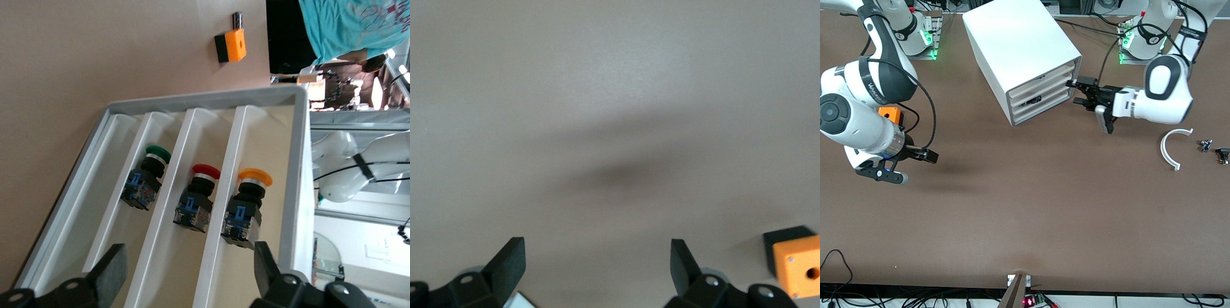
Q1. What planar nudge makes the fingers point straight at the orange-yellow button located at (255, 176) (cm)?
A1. right: 6.1 centimeters, up: 3.4 centimeters

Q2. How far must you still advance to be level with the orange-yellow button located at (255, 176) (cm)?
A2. 9.6 centimeters

